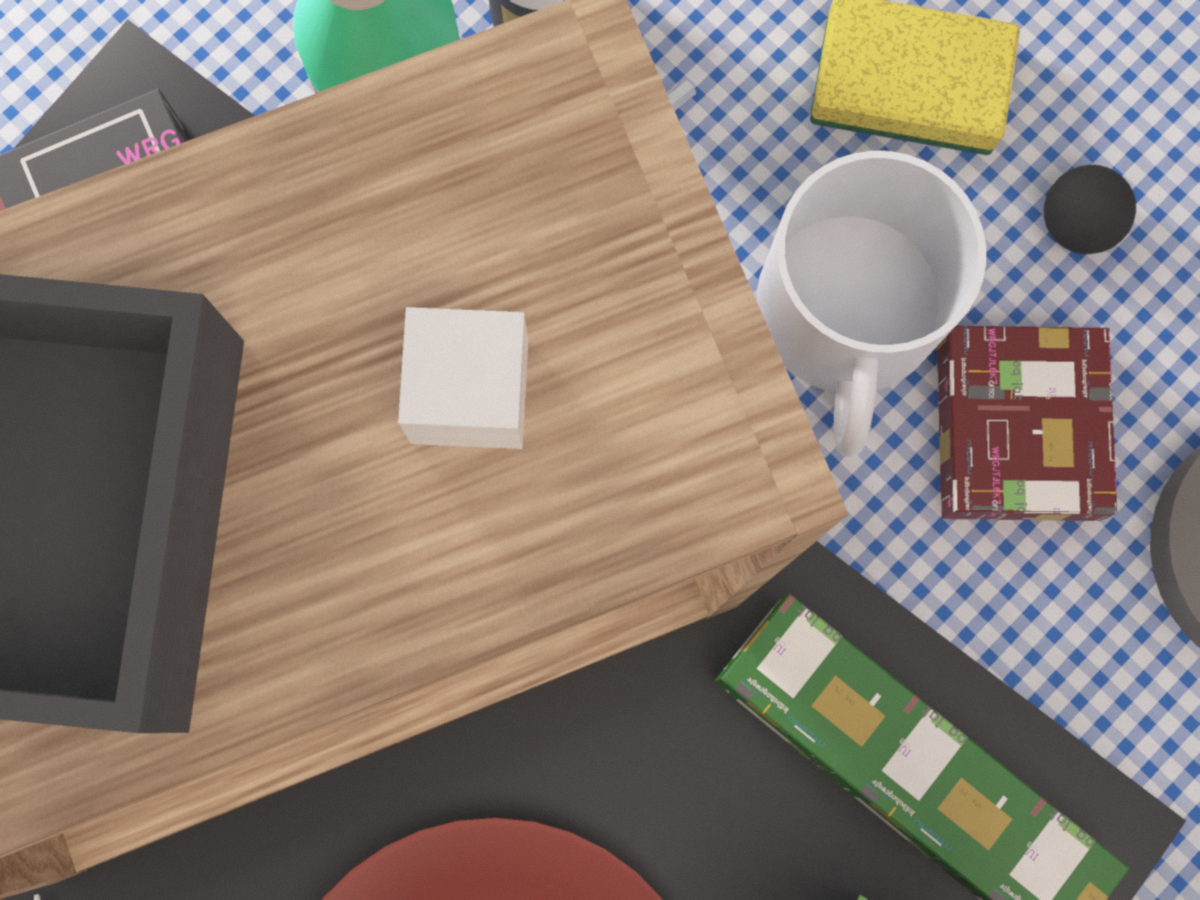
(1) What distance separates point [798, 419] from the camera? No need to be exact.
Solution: Around 40 cm.
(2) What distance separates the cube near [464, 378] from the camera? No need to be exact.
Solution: Around 37 cm.
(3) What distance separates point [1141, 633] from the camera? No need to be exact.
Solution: Around 70 cm.
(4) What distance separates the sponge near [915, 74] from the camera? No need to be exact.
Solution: Around 72 cm.
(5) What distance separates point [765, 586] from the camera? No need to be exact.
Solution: Around 70 cm.
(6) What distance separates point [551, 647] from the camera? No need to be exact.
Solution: Around 68 cm.
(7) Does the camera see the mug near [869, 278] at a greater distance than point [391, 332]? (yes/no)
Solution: Yes.
